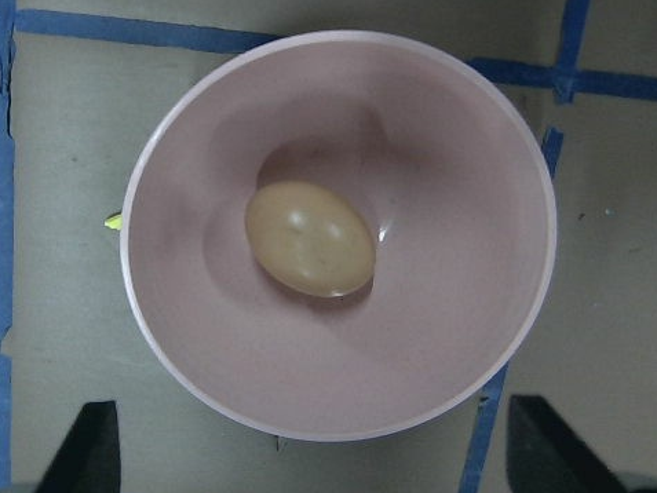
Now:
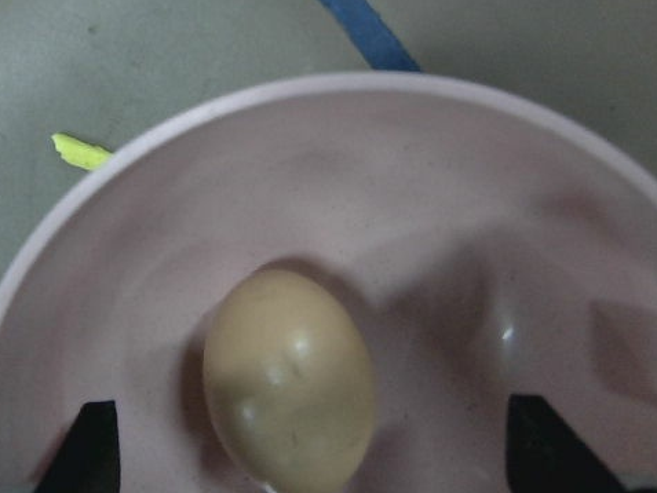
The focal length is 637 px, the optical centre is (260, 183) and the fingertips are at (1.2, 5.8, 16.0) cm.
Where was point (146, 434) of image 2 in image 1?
[272, 318]
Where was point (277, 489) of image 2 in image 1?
[340, 290]
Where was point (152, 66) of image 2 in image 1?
[116, 150]
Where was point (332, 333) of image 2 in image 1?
[305, 198]
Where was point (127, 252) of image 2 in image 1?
[178, 247]
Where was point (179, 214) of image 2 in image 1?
[187, 207]
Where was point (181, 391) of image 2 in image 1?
[272, 286]
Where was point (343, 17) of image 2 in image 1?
[179, 43]
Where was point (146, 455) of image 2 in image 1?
[281, 328]
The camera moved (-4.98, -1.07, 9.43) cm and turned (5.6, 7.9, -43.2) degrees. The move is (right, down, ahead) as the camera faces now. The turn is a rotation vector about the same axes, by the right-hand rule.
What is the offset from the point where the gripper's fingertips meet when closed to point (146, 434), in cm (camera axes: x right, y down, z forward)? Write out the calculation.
Match in image 1: (272, 318)
Lens distortion: small
Without the rotation = (272, 318) rotated by (-5.6, -7.9, 43.2) degrees = (68, 319)
Disparity in y = 319 - 434 = -115 px
Pixels from centre = 319 - 183 = 136 px
Depth = (focal length * move down - pixels from centre * move ahead) / disparity = (637 * (-1.07) - 136 * 9.43) / (-115) = (-681.59 - 1282.48) / (-115) = -1964.07 / (-115) = 17.1 cm
Right of the camera = (x - centre x) * depth / focal length = (146 - 260) * 17.1 / 637 = -3.1 cm
Down from the camera = (y - centre y) * depth / focal length = (434 - 183) * 17.1 / 637 = 6.7 cm
From the fingertips = (right, down, depth) - fingertips = (-3.1, 6.7, 17.1) - (1.2, 5.8, 16.0) = (-4.3, 0.9, 1.1) cm
Would closing now pinch that exact spot? maybe
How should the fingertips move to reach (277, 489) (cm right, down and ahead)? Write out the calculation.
Match in image 1: (340, 290)
Lens distortion: small
Without the rotation = (340, 290) rotated by (-5.6, -7.9, 43.2) degrees = (141, 344)
Disparity in y = 344 - 489 = -145 px
Pixels from centre = 344 - 183 = 161 px
Depth = (focal length * move down - pixels from centre * move ahead) / disparity = (637 * (-1.07) - 161 * 9.43) / (-145) = (-681.59 - 1518.23) / (-145) = -2199.82 / (-145) = 15.2 cm
Right of the camera = (x - centre x) * depth / focal length = (277 - 260) * 15.2 / 637 = 0.4 cm
Down from the camera = (y - centre y) * depth / focal length = (489 - 183) * 15.2 / 637 = 7.3 cm
From the fingertips = (right, down, depth) - fingertips = (0.4, 7.3, 15.2) - (1.2, 5.8, 16.0) = (-0.8, 1.5, -0.8) cm
Would closing now pinch that exact spot? maybe
